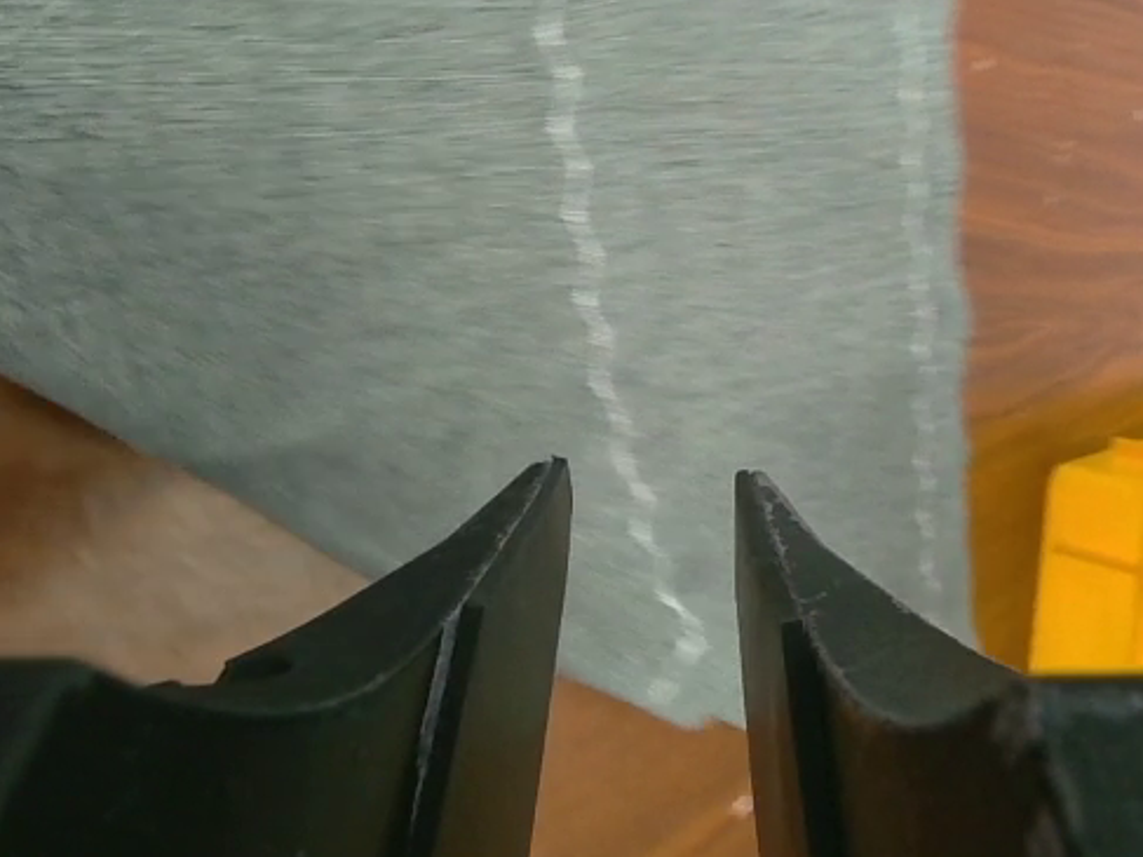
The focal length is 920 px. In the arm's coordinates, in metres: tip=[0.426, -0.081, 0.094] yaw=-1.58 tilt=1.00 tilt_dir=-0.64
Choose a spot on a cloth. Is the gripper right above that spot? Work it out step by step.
Cloth: at (428, 127)
Going straight down, the gripper lands at: (427, 417)
Offset right in the image: about 0.000 m
Offset up in the image: about 0.064 m
Image right, in the arm's axes = (cos(yaw), sin(yaw)) = (cos(-1.58), sin(-1.58)) = (-0.009, -1.000)
Image up, in the arm's axes = (-sin(yaw), cos(yaw)) = (1.000, -0.009)
Move = offset right * image right + offset up * image up = 0.000 * (-0.009, -1.000) + 0.064 * (1.000, -0.009) = (0.064, -0.001) m
New position = tip + move = (0.426, -0.081) + (0.064, -0.001) = (0.490, -0.082) m
Distance to move = sqrt(0.064^2 + (-0.001)^2) = 0.064 m
Lined up (within 0.02 m)? 0.064 >= 0.02, so no
